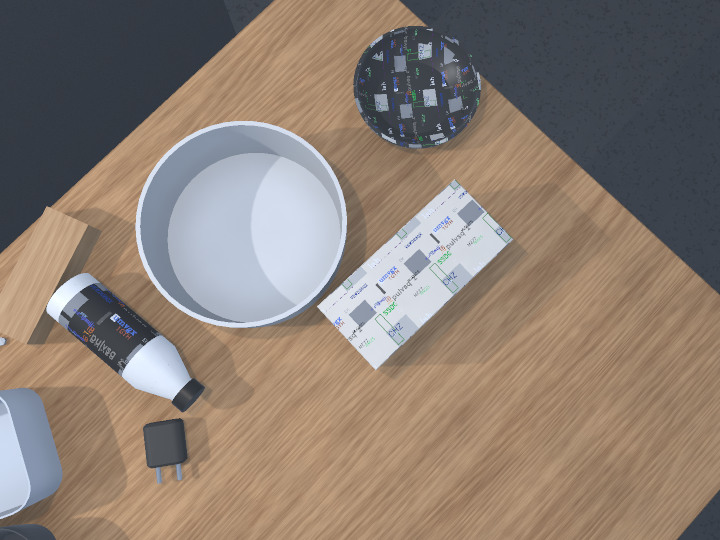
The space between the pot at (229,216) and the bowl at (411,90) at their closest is 0.062 m.
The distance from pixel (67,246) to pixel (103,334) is 0.097 m.
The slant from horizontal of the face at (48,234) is 0°.
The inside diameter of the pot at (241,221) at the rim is 0.177 m.
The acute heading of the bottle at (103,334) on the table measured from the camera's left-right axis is 39°.
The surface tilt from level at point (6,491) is 0°.
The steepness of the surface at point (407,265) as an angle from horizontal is 0°.
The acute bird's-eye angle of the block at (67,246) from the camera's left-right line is 66°.
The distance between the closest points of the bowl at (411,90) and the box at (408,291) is 0.047 m.
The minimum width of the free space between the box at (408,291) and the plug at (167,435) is 0.167 m.
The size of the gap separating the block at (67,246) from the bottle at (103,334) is 0.005 m.
